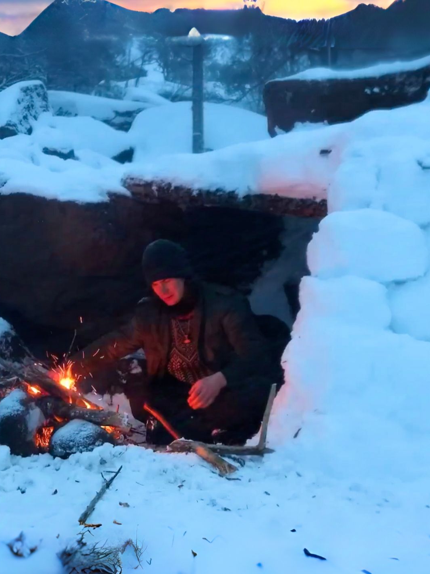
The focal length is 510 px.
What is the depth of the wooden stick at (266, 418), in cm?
208.0
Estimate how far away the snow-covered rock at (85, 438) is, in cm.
238.9
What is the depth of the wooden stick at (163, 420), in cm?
309.0
